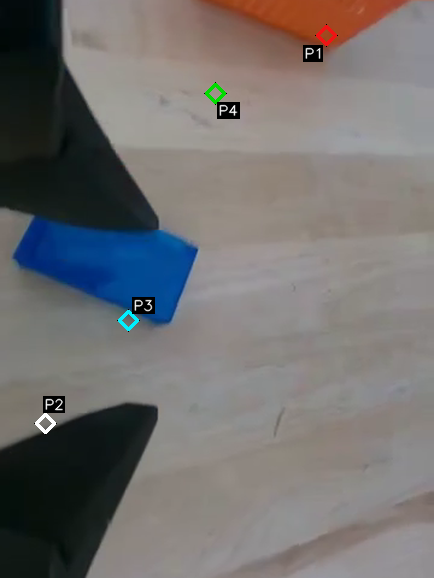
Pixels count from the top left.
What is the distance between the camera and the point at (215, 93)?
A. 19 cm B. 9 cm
A
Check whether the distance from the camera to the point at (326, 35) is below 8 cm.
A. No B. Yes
A
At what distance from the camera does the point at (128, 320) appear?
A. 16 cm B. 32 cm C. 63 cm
A
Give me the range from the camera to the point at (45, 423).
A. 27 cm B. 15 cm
B
